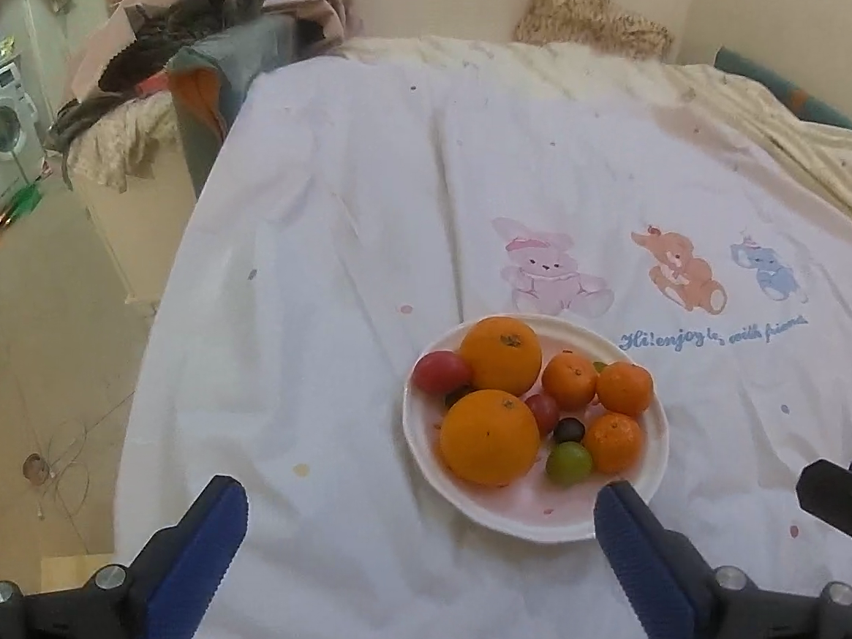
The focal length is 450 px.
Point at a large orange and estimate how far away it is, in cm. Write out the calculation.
Location: (489, 437)
Endpoints: (441, 420), (536, 458)
Apparent size = sqrt((536 - 441)^2 + (458 - 420)^2) = 102 px
Real size ≈ 6.6 cm
Distance from the camera = focal length * real size / apparent size = 450 * 6.6 / 102 = 29.1 cm
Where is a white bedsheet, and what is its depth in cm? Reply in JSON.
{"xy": [344, 240], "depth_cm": 43.5}
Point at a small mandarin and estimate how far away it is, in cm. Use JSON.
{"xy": [614, 441], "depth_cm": 28.4}
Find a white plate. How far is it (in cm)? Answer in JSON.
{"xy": [654, 467], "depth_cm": 27.9}
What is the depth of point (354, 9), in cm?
113.9
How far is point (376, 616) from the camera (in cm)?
22.4
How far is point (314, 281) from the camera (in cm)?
38.8
